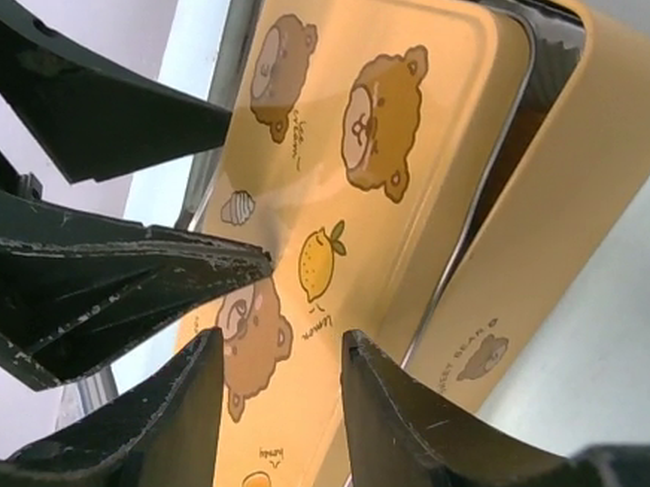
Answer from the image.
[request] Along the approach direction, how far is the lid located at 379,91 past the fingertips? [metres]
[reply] 0.056
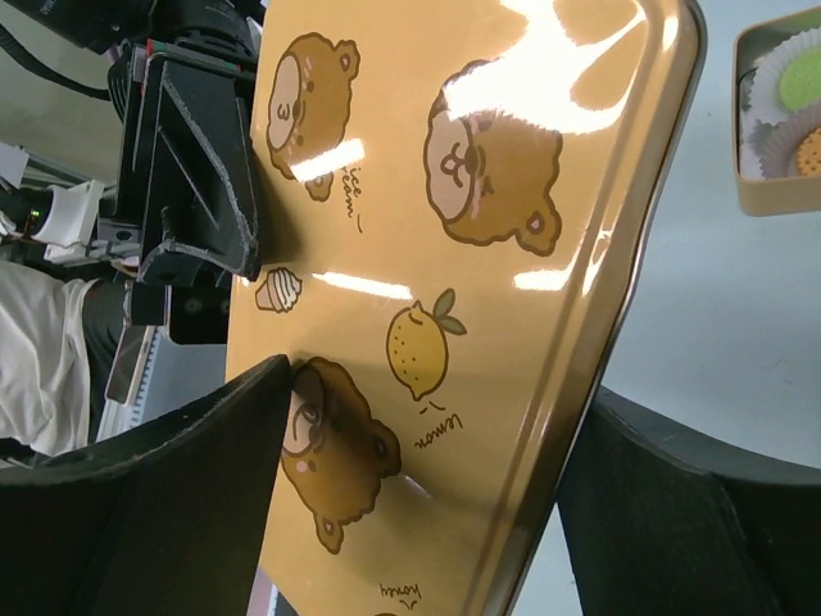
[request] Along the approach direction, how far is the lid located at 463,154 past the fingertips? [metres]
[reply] 0.010
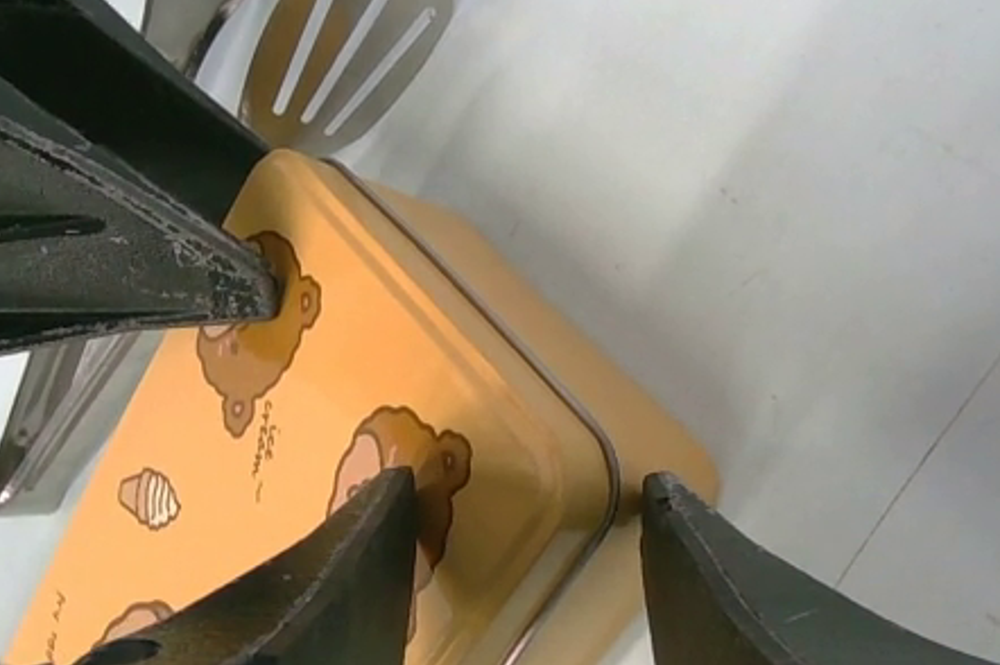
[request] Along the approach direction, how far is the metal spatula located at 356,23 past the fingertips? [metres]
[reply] 0.149
